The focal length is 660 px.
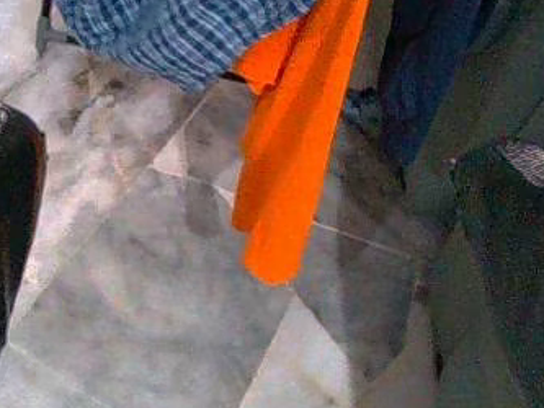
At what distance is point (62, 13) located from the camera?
656 mm

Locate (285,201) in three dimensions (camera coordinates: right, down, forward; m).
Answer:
(0.011, -0.003, 0.664)

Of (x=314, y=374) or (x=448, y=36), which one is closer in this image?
(x=448, y=36)

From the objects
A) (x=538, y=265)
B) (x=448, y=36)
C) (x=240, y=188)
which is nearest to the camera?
(x=538, y=265)

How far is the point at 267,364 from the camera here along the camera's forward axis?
0.94 meters

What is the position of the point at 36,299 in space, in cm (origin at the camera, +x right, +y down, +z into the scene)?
(-31.4, 12.7, 87.6)

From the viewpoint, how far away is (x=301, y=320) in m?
1.00

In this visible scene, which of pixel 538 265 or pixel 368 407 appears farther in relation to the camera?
pixel 368 407

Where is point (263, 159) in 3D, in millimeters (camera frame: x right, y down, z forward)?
(-10, -47, 695)

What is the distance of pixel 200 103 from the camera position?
120.1 centimetres

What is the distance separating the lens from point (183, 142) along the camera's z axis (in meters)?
1.13

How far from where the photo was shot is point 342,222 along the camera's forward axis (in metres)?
1.14

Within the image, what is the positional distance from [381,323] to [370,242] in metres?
0.15

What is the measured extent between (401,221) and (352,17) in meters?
0.68

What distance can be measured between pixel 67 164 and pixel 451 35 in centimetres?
64.7

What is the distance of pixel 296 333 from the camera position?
984 millimetres

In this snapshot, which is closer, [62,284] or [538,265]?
[538,265]

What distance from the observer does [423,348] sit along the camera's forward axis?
1.03 meters

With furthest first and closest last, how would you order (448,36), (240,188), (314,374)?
(314,374), (240,188), (448,36)

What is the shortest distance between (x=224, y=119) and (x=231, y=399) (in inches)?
19.90

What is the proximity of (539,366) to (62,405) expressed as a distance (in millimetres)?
810

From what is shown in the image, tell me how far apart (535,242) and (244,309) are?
0.91 metres

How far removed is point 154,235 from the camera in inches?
39.24
